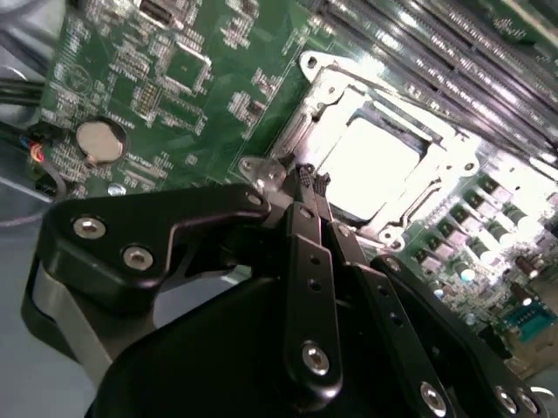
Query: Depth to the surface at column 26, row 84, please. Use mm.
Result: 162
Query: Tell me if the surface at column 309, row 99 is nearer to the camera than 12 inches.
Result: Yep
